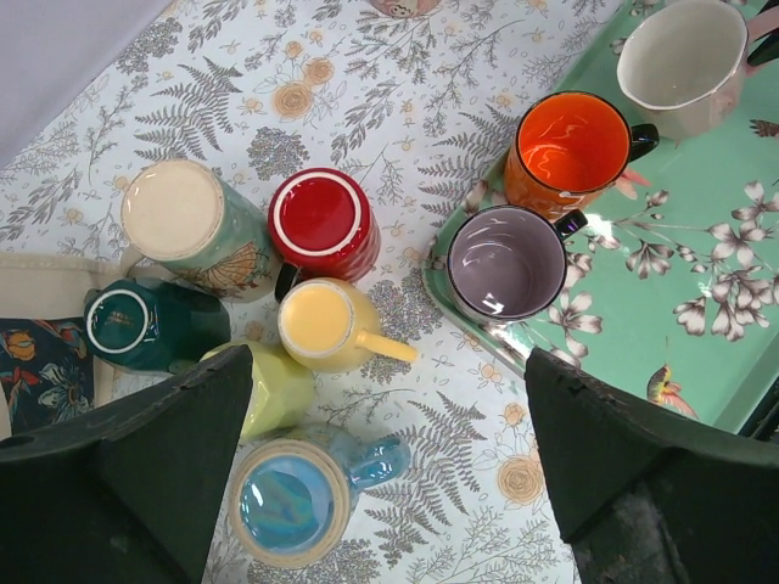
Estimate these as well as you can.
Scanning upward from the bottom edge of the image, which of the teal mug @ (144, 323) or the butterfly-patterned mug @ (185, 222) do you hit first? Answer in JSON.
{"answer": "the teal mug"}
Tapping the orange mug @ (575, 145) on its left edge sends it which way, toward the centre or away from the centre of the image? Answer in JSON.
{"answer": "away from the centre"}
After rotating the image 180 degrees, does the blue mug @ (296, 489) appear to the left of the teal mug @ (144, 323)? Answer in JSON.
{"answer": "yes"}
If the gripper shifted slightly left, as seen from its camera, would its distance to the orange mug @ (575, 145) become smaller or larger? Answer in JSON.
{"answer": "larger"}
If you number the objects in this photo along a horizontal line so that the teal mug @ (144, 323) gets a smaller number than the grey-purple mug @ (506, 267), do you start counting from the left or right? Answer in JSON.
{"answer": "left"}
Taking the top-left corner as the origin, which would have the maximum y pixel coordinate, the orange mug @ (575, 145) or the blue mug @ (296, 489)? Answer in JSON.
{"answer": "the blue mug"}
